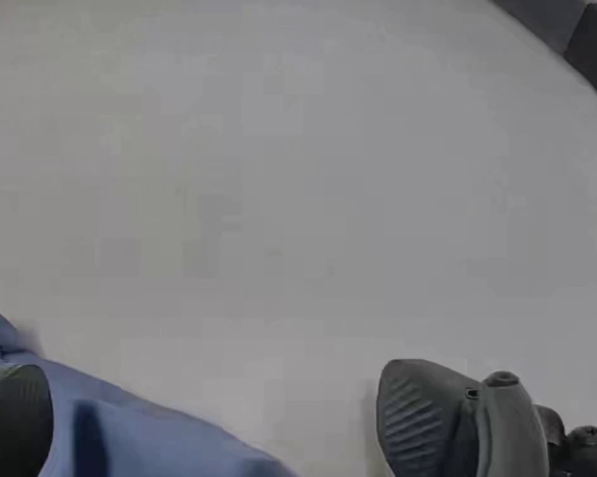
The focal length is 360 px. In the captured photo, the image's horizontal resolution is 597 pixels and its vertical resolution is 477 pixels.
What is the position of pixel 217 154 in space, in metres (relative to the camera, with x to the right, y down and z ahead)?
(-0.053, -0.056, 0.231)

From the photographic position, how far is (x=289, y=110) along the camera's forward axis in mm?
265

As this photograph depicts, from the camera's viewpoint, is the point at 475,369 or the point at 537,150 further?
the point at 537,150

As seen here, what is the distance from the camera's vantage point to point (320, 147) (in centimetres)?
24.3

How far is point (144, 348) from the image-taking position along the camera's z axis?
0.508 feet

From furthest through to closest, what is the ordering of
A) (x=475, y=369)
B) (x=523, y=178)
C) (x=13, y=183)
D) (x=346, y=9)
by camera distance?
(x=346, y=9)
(x=523, y=178)
(x=13, y=183)
(x=475, y=369)

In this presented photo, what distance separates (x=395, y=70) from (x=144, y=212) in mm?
263

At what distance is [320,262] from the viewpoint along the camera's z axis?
192mm

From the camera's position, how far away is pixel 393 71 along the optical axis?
1.030 feet

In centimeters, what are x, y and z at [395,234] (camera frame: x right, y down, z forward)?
(5.7, -0.1, 20.8)

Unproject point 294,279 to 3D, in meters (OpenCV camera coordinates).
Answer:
(-0.002, 0.021, 0.185)

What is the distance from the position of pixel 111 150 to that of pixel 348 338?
0.197 metres

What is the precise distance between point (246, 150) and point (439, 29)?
1.109 feet

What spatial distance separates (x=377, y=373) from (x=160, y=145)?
19.5 cm

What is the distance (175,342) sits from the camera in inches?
6.27

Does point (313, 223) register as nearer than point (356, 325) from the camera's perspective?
No

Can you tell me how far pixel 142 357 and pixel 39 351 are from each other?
2.20 inches

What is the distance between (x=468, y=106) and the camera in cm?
29.5

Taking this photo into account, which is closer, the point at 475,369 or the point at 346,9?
the point at 475,369

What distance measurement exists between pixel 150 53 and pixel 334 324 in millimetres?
306

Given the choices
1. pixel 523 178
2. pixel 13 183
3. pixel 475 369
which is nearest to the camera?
pixel 475 369

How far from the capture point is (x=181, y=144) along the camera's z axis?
0.764 ft

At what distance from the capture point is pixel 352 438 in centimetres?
14.5
